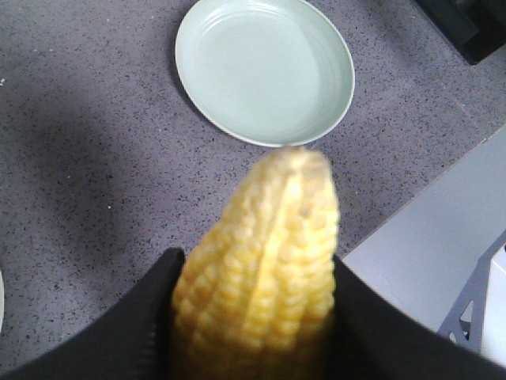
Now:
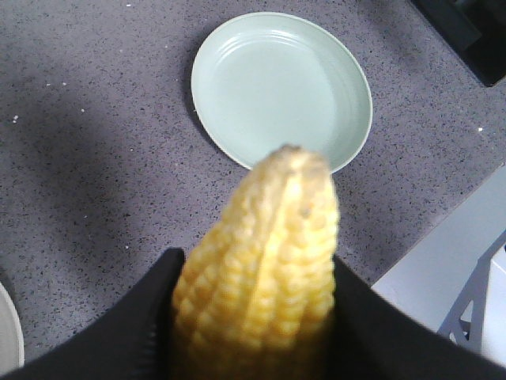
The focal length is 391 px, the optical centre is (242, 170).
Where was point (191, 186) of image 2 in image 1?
[174, 151]
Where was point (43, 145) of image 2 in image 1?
[28, 107]
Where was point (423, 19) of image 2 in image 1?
out of view
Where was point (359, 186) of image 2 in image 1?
[340, 156]
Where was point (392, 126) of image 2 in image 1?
[375, 100]
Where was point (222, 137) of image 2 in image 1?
[205, 104]
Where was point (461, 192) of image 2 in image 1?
[442, 165]
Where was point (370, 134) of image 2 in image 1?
[352, 105]
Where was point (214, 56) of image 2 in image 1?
[199, 26]
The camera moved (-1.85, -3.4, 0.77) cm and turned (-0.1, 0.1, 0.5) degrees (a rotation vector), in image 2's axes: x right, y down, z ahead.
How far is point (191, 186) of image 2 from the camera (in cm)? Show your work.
In image 1: (174, 151)
Lens distortion: small
Without the rotation = (174, 151) rotated by (0.1, -0.1, -0.5) degrees = (173, 151)
Disparity in y = 151 − 186 = -35 px
Pixels from centre = 151 − 170 = -19 px
Depth = (focal length × move down − pixels from centre × move ahead) / disparity = (391 × (-3.4) − (-19) × 0.77) / (-35) = (-1329.4 − (-14.63)) / (-35) = -1314.77 / (-35) = 37.6 cm
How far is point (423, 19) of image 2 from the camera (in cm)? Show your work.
In image 1: out of view, so can't triangulate
Depth ≈ 53.5 cm
